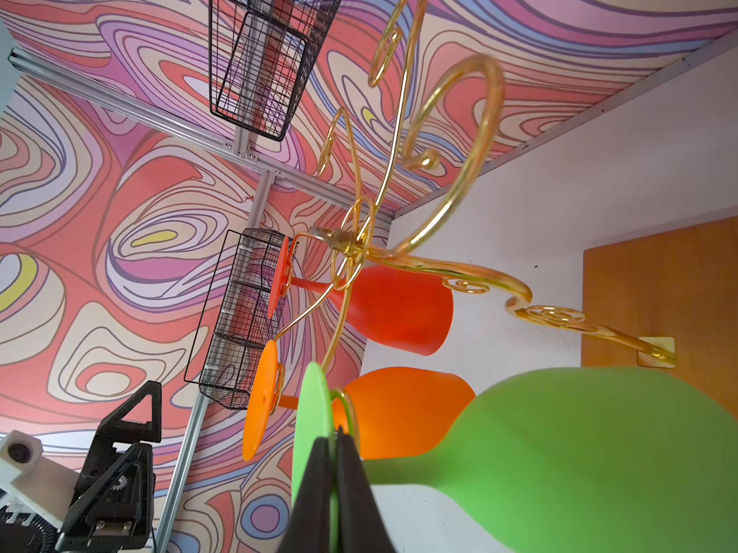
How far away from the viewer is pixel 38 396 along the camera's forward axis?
1.843 ft

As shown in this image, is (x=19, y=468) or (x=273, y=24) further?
(x=273, y=24)

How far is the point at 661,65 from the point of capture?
416 millimetres

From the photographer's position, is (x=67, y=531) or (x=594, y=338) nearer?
(x=67, y=531)

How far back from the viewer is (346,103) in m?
0.579

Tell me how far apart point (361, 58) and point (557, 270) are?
0.406 m

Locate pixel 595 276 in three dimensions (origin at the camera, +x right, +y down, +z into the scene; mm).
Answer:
(243, 0, 374)

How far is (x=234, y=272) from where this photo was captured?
0.730 m

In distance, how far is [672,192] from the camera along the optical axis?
1.170 ft

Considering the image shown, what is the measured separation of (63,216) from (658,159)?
101.3cm

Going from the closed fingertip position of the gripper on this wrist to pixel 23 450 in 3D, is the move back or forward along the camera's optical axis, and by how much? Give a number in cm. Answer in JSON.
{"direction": "forward", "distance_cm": 14.6}

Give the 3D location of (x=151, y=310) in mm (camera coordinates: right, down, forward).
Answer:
(-515, 76, 667)

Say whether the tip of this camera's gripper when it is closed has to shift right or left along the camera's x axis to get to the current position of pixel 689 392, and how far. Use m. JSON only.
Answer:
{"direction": "right", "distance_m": 0.111}

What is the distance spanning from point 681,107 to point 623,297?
0.202 m

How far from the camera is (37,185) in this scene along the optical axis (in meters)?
0.585

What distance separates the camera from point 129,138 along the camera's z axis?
0.674 meters

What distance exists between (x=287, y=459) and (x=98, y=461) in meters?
0.575

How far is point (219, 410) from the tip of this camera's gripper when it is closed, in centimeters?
76.6

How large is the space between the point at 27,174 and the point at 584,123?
3.410 feet

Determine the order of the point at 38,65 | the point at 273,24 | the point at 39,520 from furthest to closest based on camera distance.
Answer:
the point at 38,65 > the point at 273,24 > the point at 39,520

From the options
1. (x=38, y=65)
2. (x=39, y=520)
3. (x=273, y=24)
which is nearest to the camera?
(x=39, y=520)

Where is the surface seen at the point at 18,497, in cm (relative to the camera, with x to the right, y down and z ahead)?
(-29.8, 17.7, 22.4)

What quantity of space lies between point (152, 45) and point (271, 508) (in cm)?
99.3

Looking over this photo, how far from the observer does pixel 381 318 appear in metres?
0.302

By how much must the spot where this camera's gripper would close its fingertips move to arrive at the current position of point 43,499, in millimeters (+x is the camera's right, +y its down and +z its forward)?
(-273, 135, 143)

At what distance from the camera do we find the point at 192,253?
2.352 feet

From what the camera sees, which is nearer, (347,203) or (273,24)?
(273,24)
